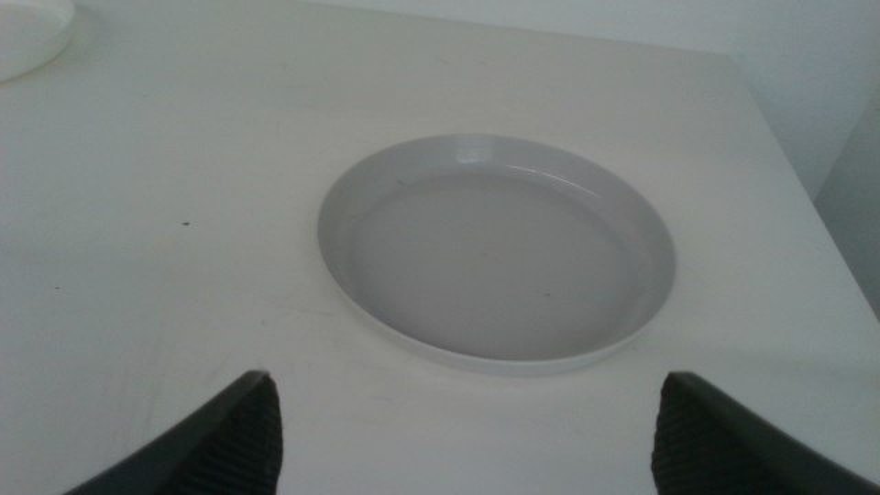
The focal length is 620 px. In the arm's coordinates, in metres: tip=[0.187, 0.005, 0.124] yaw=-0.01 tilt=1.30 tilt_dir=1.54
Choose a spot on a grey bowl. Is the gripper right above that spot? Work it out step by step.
Grey bowl: at (497, 248)
Where the gripper would land: below the picture
Offset right in the picture: about 0.029 m
Offset up in the picture: about 0.193 m
Picture right, in the arm's axes = (cos(yaw), sin(yaw)) = (cos(-0.01), sin(-0.01)) = (1.000, -0.010)
Picture up, in the arm's axes = (-sin(yaw), cos(yaw)) = (0.010, 1.000)
Move = offset right * picture right + offset up * picture up = 0.029 * (1.000, -0.010) + 0.193 * (0.010, 1.000) = (0.031, 0.193) m
New position = tip + move = (0.187, 0.005) + (0.031, 0.193) = (0.218, 0.198) m
Distance to move = sqrt(0.031^2 + 0.193^2) = 0.195 m
Lined up (within 0.02 m)? 0.195 >= 0.02, so no
